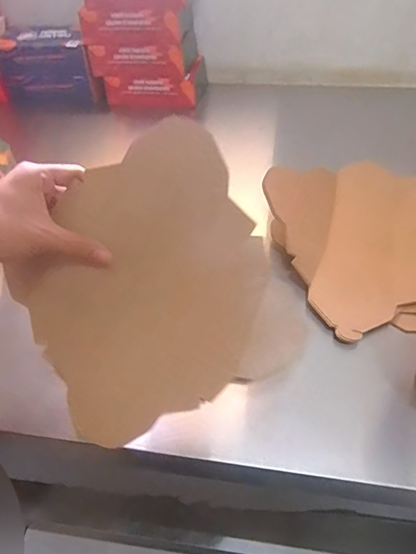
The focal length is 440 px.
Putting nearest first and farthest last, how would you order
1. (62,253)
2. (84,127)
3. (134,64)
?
(62,253) < (134,64) < (84,127)

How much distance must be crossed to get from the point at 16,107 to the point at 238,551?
1080 millimetres

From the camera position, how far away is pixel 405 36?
871 mm

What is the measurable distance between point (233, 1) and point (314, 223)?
53.3 centimetres

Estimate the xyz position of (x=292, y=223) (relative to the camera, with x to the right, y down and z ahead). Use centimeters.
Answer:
(10.6, -6.4, 57.6)

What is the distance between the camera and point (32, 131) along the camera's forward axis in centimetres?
99.9

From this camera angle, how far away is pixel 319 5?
878 mm

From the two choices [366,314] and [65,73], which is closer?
[366,314]

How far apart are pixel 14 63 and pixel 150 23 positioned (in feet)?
0.927

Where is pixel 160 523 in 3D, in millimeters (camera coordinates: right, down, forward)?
(-109, 563, 948)

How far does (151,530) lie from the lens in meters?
0.955

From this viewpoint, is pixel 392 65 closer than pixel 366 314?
No

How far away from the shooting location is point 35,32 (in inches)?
34.71

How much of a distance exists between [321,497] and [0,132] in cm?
105.6

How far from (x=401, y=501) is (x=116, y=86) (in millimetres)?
1005

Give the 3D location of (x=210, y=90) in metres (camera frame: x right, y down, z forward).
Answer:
(0.005, -0.388, 0.992)

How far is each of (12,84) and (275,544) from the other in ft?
3.649

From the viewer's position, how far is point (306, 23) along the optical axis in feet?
2.947

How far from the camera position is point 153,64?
0.852 m

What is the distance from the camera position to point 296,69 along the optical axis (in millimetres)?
945

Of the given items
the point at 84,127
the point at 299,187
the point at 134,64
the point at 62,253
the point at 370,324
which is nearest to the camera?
the point at 62,253

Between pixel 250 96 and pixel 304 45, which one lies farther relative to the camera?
pixel 250 96

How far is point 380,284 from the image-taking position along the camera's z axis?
21.53 inches
